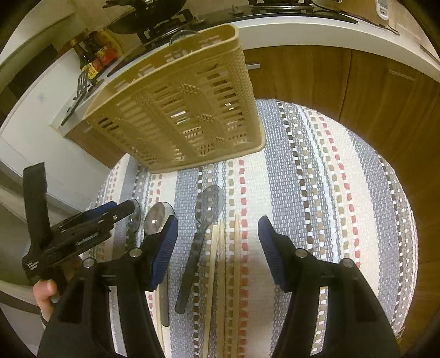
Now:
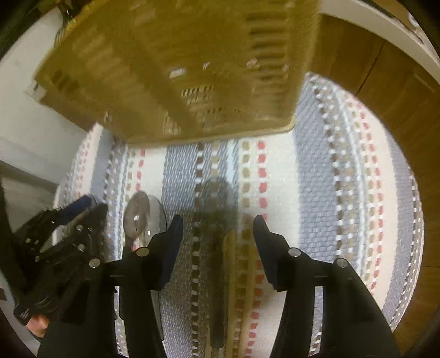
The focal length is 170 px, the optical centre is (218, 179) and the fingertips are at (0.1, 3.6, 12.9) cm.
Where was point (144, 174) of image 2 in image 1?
[161, 190]
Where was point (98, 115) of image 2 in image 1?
[130, 147]
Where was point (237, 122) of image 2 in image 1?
[222, 148]
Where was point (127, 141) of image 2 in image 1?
[149, 168]
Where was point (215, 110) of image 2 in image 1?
[206, 142]
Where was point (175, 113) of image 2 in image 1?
[181, 146]
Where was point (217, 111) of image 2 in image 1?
[207, 143]
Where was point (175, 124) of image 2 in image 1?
[181, 154]
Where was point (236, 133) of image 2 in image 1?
[223, 156]
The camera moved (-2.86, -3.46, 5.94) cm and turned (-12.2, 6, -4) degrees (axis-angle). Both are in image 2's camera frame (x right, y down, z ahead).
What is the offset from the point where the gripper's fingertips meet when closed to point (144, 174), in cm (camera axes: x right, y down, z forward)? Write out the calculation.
Match in image 1: (161, 190)
Lens distortion: too large to triangulate
Estimated depth ≈ 16.9 cm
Right of the camera ≈ -7.9 cm
Down from the camera ≈ -0.6 cm
From the fingertips = (right, down, depth) - fingertips = (-7.9, -0.6, 16.9) - (0.1, 3.6, 12.9) = (-8.0, -4.2, 4.0) cm
Between the fingers? no
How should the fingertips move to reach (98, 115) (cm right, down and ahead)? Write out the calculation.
Match in image 1: (130, 147)
Lens distortion: too large to triangulate
Estimated depth ≈ 11.1 cm
Right of the camera ≈ -10.3 cm
Down from the camera ≈ -5.5 cm
From the fingertips = (right, down, depth) - fingertips = (-10.3, -5.5, 11.1) - (0.1, 3.6, 12.9) = (-10.4, -9.1, -1.8) cm
Between the fingers? no
